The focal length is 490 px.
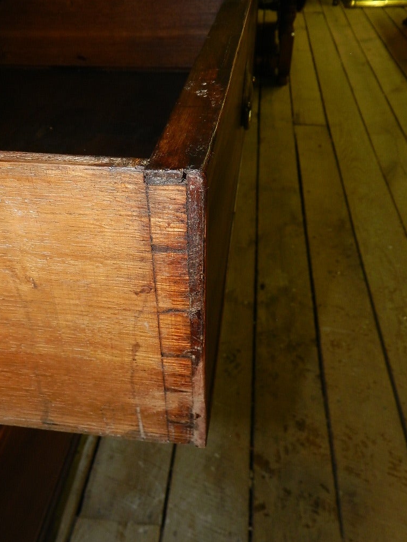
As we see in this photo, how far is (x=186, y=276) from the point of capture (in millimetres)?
361

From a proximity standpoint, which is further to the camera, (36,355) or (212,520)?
(212,520)

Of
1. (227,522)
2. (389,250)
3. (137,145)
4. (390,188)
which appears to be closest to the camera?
(137,145)

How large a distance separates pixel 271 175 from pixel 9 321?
60.8 inches

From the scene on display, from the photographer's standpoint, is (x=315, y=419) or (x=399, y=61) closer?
(x=315, y=419)

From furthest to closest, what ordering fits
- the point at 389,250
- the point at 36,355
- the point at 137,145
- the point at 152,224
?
the point at 389,250, the point at 137,145, the point at 36,355, the point at 152,224

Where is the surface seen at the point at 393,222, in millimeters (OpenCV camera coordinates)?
(612, -157, 1591)

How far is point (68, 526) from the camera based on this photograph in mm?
929

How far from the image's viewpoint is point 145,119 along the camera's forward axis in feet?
2.74

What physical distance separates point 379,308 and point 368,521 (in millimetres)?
551

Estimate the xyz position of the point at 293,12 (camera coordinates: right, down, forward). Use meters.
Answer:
(0.42, -1.21, 2.26)

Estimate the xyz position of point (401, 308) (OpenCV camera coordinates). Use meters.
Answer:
(0.51, 0.10, 1.29)

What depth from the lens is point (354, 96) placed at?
95.5 inches

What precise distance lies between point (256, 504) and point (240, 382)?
0.88 ft

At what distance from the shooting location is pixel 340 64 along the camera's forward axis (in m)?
2.80

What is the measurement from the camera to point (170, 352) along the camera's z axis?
415 mm

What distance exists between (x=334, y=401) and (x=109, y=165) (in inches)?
35.9

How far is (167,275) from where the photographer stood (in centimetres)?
36

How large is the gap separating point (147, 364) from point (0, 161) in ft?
0.69

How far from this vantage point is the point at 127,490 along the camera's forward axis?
0.97m

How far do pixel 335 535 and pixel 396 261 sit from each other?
0.81m

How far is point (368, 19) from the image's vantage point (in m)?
3.54

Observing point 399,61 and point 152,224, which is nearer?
point 152,224
